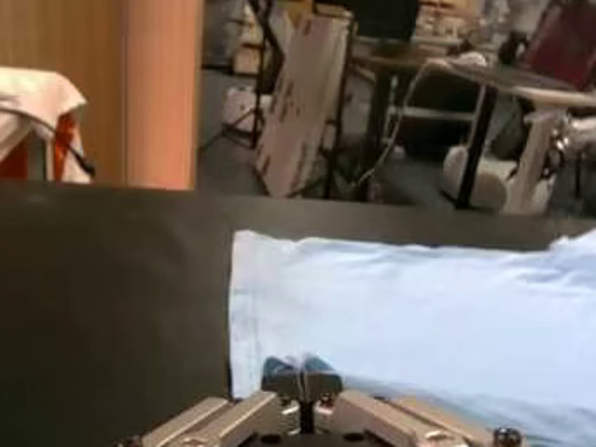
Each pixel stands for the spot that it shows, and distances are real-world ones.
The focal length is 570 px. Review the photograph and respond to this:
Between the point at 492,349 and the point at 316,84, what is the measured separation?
2.242 metres

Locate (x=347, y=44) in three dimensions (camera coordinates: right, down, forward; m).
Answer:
(0.189, -0.696, 2.251)

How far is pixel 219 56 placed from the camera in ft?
18.180

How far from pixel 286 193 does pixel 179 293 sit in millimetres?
2282

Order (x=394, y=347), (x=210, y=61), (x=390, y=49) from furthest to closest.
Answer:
(x=210, y=61), (x=390, y=49), (x=394, y=347)

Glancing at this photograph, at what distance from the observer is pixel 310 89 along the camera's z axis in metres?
2.570

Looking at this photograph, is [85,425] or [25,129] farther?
[25,129]

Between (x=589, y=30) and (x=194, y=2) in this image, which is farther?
(x=589, y=30)

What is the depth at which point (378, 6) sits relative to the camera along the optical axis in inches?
82.52

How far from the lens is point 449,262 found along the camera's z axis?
0.495 meters

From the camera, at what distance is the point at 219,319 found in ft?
1.238

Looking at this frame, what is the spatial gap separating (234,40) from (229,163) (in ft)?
8.481

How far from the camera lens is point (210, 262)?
1.462ft

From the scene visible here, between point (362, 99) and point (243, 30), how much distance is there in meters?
3.265

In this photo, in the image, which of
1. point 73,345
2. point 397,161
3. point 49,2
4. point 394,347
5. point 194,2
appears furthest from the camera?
point 397,161

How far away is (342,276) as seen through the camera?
17.77 inches

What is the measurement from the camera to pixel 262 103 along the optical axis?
352.4 cm

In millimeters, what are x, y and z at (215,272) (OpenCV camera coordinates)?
(-63, 38, 432)

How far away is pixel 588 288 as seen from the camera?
0.487 metres

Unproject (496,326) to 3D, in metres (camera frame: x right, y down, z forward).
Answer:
(0.143, 0.075, 0.413)

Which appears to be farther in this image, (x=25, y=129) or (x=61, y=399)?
(x=25, y=129)

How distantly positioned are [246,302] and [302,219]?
0.547ft

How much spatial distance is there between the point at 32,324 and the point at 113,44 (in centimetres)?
156.6
